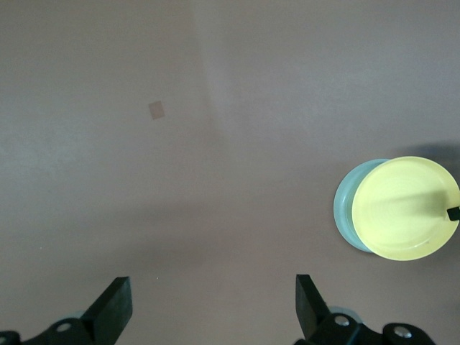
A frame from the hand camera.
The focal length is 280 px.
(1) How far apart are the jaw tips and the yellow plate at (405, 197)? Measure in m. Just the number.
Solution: 0.402
